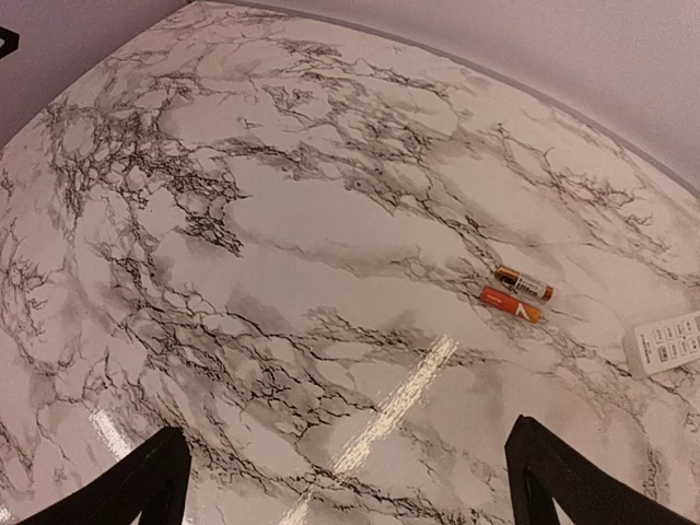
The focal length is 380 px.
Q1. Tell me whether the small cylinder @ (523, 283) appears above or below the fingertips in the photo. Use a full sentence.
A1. In the photo, the small cylinder @ (523, 283) is above the fingertips.

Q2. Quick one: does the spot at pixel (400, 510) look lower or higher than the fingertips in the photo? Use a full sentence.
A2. In the photo, the spot at pixel (400, 510) appears lower than the fingertips.

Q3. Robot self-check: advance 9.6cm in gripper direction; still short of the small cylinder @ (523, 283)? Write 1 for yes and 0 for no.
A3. 1

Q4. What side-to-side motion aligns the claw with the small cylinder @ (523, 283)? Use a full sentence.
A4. Centering the tool tip on the small cylinder @ (523, 283) calls for a sideways translation of 5in to the right.

